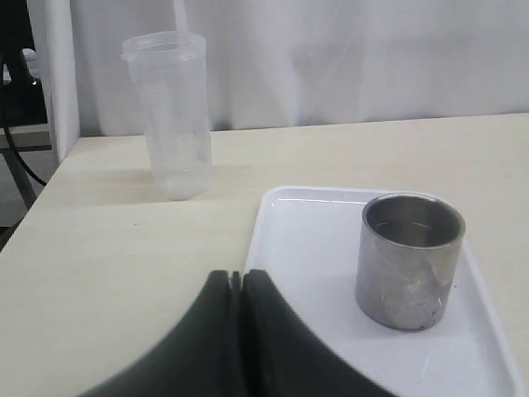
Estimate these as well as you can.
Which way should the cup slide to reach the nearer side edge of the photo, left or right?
Right
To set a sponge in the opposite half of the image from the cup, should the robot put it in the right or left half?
Left
